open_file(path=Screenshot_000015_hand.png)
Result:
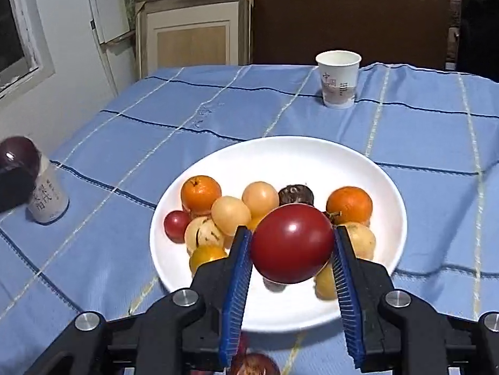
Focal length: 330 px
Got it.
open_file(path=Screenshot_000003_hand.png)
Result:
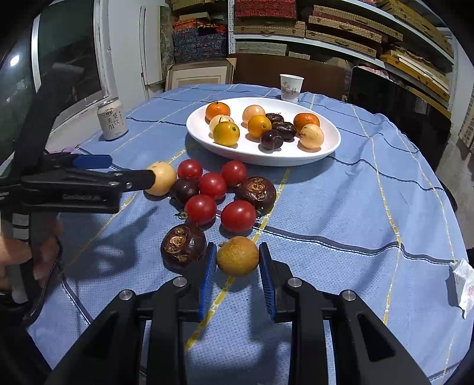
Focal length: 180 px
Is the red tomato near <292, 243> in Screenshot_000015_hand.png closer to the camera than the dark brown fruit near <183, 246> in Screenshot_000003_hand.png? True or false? True.
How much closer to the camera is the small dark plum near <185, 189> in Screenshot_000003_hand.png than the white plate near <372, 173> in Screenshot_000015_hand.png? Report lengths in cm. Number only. 19
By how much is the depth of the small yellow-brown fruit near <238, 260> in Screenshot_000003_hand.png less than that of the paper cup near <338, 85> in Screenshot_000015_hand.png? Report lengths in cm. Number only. 42
